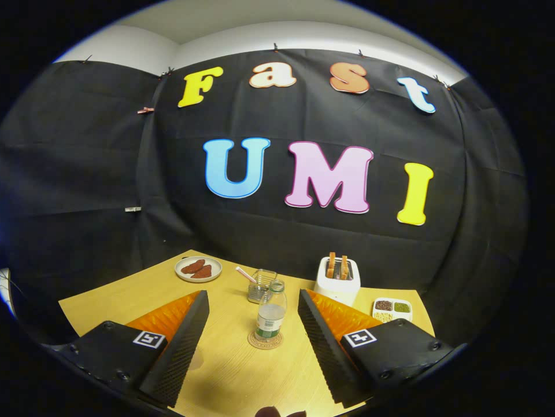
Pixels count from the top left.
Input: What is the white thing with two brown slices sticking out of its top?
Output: A toaster.
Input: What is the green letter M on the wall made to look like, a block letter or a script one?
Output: The M is pink-purple, and it's a block letter.
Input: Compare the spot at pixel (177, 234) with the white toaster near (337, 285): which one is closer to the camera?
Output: The white toaster near (337, 285).
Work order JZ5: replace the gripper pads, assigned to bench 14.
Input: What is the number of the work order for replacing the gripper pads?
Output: The work order number is JZ5.
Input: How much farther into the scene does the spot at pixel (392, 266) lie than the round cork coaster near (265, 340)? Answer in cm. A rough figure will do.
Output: 32 cm.
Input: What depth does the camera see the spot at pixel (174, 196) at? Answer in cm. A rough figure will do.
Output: 95 cm.
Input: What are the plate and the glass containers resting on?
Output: They are on a light wooden table.
